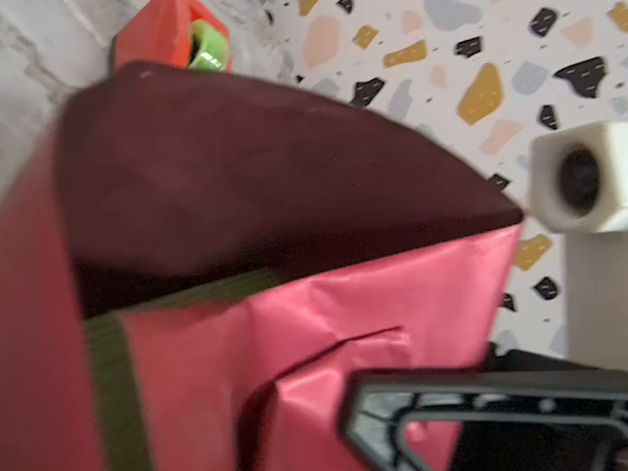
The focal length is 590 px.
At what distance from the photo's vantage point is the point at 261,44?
2.239 feet

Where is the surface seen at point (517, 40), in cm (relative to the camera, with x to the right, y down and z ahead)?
(20.4, -19.5, 71.0)

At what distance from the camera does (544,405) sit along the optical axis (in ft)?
0.536

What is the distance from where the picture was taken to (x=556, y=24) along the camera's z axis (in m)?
0.696

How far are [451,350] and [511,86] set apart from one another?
59.5cm

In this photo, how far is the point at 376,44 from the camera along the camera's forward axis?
0.766 m

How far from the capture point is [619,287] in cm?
21.3

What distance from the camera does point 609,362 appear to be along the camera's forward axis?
0.706 feet

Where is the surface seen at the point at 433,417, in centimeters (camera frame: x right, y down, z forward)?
(2.6, 4.1, 15.2)

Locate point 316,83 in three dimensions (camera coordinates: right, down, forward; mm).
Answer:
(-6, -184, 794)

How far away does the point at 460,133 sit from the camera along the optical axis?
28.57 inches

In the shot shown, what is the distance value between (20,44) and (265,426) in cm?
29.8

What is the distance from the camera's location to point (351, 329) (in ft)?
0.482

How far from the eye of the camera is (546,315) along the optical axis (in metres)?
0.685
